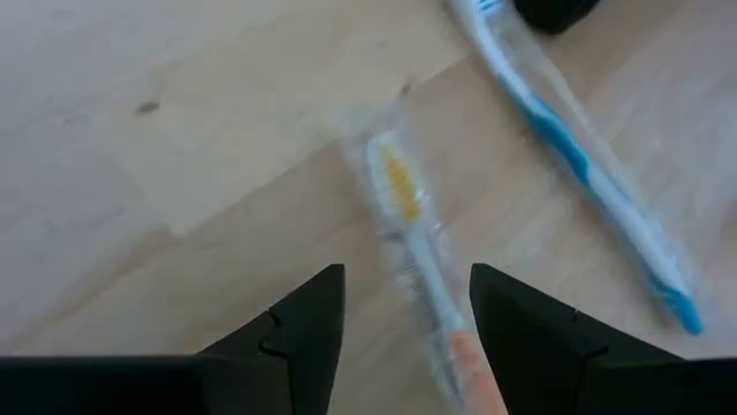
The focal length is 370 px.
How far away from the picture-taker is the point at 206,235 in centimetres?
10.5

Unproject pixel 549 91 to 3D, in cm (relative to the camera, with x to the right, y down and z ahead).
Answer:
(8.2, -5.5, 17.0)

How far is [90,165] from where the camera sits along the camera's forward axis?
9.9cm

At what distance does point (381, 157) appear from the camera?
13.1 centimetres

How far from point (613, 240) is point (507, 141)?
6.4 centimetres

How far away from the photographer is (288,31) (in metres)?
0.131

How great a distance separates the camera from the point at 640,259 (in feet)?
0.534

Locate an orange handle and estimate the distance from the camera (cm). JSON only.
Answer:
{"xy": [470, 367], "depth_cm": 12.2}

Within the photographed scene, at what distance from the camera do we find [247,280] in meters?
0.105

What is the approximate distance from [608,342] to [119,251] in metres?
0.111

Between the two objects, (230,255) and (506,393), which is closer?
(506,393)

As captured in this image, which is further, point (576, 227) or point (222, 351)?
point (576, 227)

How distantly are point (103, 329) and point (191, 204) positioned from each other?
0.122ft

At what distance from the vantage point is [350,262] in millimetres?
117

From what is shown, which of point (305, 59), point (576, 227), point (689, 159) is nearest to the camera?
point (305, 59)

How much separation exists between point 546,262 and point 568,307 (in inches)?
2.90

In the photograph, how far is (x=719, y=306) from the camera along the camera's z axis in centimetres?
17.3

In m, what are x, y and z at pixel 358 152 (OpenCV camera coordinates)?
(-0.004, -0.020, 0.128)
